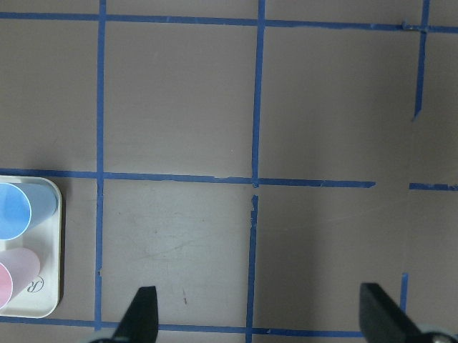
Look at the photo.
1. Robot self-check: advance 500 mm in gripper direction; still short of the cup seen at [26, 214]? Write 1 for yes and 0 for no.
0
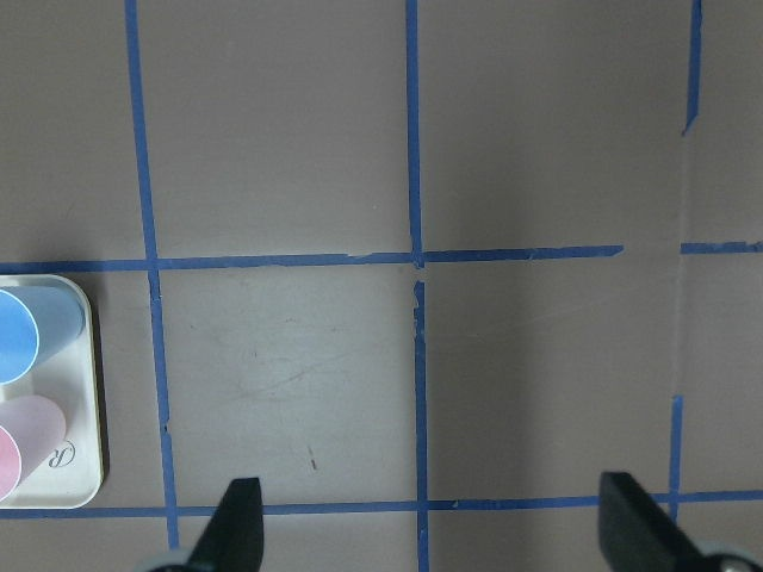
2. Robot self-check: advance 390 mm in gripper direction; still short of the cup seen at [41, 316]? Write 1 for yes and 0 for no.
0
